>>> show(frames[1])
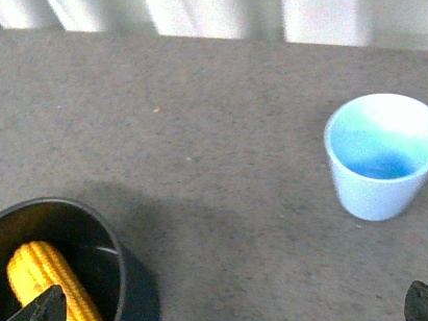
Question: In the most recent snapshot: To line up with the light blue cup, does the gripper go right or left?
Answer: Right

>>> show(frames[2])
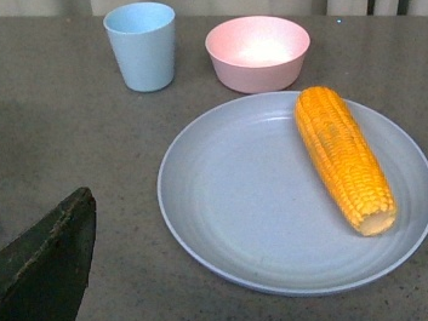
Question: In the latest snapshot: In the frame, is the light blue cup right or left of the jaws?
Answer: Left

